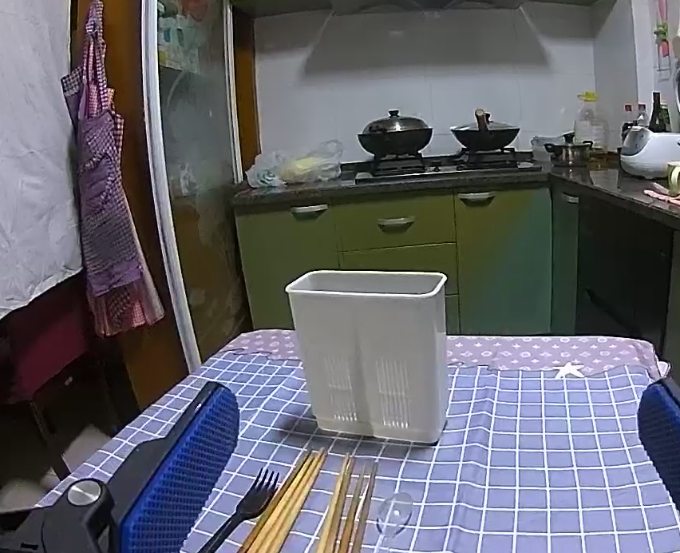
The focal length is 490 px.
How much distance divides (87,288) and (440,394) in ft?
4.448

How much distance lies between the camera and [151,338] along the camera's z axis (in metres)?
1.557

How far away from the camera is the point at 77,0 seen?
125.4 cm

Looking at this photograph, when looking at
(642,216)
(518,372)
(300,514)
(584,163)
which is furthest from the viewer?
(584,163)

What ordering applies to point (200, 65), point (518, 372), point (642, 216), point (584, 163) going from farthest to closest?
point (584, 163), point (200, 65), point (642, 216), point (518, 372)

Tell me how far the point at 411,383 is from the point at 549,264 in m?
1.678

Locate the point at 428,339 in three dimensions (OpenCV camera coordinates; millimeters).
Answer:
(76, 55, 421)

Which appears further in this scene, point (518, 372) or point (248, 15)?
point (248, 15)

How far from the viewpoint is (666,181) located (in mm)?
1344

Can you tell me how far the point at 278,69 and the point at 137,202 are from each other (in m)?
1.218

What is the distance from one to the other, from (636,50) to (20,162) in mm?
2323

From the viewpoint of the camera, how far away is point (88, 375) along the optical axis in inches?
64.47

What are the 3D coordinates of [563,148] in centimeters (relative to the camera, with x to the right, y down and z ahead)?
(95.0, -55.6, 191.5)

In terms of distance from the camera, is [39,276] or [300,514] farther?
[39,276]

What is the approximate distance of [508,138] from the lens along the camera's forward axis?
1.974 m

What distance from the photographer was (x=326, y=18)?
219.3 cm

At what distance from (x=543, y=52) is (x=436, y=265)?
126.3 cm

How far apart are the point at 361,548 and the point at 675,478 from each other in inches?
12.33

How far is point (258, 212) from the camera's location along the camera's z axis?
1.945 meters

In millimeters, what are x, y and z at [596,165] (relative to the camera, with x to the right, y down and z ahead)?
(1085, -477, 1859)

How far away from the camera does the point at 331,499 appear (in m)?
0.401

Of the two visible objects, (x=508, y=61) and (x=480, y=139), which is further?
(x=508, y=61)

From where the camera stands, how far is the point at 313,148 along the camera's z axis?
7.795 feet
